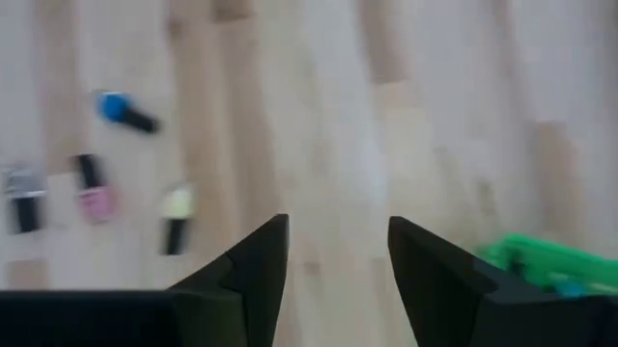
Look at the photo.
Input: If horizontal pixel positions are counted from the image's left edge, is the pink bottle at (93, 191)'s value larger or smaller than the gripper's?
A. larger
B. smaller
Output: B
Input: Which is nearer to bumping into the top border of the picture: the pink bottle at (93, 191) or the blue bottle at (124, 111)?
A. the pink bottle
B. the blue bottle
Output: B
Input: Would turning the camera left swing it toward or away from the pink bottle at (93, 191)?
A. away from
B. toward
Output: B
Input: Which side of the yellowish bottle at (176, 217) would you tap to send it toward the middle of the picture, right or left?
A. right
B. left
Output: B
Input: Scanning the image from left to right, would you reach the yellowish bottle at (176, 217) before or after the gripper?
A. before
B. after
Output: A
